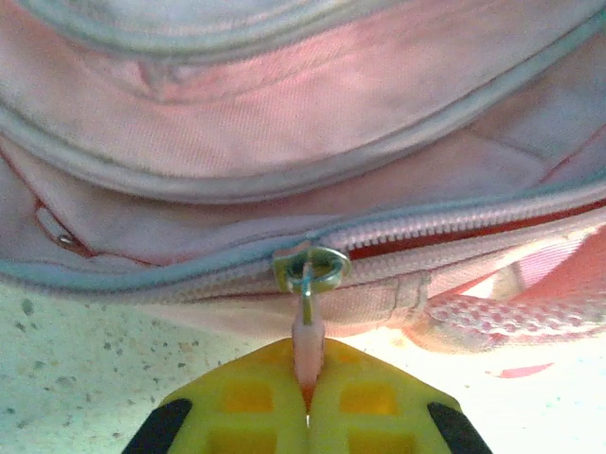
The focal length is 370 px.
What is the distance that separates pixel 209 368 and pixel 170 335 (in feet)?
0.061

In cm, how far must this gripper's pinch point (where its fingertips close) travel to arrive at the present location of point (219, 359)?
5.4

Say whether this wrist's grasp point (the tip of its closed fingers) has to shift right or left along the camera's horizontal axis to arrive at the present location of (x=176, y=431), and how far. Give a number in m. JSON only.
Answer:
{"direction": "left", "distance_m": 0.020}

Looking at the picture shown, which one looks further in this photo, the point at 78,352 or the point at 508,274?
the point at 78,352

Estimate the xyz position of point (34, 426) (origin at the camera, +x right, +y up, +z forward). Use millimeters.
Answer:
(-88, -66, 120)

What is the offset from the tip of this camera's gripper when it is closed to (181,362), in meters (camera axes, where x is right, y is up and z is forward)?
(-0.045, -0.015, 0.039)

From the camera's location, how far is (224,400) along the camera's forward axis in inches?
2.60

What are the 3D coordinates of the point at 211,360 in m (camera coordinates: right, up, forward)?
(-0.033, -0.049, 0.134)

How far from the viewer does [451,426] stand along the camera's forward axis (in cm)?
5.6

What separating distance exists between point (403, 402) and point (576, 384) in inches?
5.97

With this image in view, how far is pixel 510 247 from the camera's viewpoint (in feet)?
0.264

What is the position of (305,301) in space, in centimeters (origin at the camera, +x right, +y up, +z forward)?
(0.0, -1.4, 7.0)

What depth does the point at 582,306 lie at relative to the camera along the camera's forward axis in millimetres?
83

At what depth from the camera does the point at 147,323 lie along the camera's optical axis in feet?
0.430

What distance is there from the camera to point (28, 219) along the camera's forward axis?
0.099 m

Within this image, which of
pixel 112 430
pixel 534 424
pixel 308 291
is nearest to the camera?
pixel 308 291

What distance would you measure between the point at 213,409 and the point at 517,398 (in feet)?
0.494

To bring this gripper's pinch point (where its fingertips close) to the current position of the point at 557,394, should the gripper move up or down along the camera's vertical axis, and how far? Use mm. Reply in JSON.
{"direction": "down", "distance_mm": 40}

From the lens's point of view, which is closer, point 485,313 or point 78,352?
point 485,313

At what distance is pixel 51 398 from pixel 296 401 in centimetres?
10.6

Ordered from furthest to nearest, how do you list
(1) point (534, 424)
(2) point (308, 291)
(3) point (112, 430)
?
(1) point (534, 424) → (3) point (112, 430) → (2) point (308, 291)

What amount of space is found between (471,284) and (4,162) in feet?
0.400

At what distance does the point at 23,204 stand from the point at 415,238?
102mm

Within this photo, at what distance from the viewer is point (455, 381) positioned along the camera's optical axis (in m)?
0.152

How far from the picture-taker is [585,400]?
0.164 m

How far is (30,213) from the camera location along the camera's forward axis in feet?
0.326

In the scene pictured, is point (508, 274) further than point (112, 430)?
No
